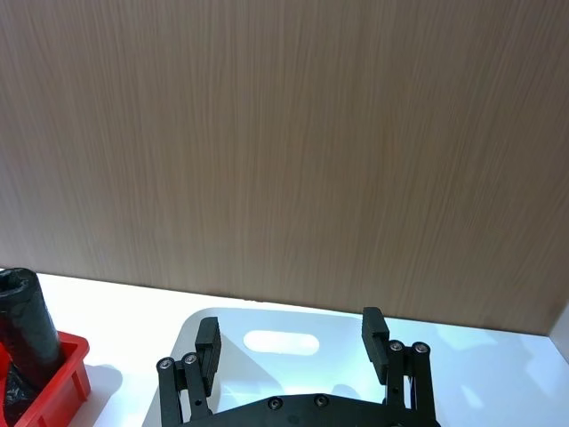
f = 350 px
The range from the camera to the spot at [251, 111] is 40.0 centimeters.
The spot at [312, 270] is at a depth of 49.9 centimeters.
The spot at [440, 401] is at a depth of 41.1 centimeters.
The image puts the spot at [103, 192] at a depth of 47.6 centimeters.
The spot at [402, 292] has a depth from the camera of 49.9 centimeters.
